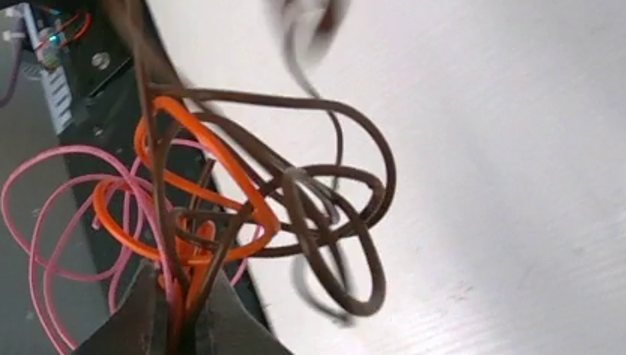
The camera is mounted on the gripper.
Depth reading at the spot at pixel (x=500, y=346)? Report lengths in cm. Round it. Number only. 34
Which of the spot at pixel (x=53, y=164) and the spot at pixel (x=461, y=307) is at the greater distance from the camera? spot at pixel (x=53, y=164)
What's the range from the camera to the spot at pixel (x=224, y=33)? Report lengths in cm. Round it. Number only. 45
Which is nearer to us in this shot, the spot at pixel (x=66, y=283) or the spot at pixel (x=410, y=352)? spot at pixel (x=410, y=352)
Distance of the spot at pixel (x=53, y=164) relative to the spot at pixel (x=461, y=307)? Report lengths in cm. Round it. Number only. 36
